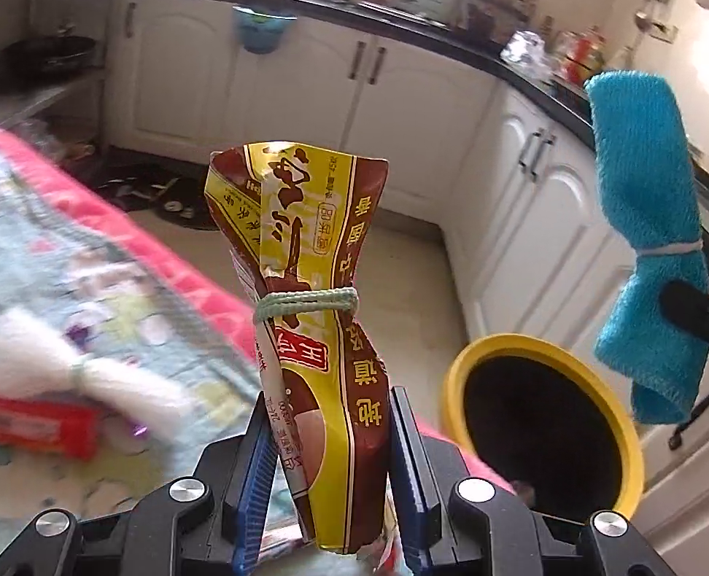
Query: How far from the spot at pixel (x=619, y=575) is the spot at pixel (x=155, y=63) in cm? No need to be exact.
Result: Around 159 centimetres.
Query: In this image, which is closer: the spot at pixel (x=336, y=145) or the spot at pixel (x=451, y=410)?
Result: It looks like the spot at pixel (x=451, y=410) is nearer.
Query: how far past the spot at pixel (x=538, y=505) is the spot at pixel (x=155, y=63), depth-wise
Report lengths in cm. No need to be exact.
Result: It's 70 centimetres farther away.
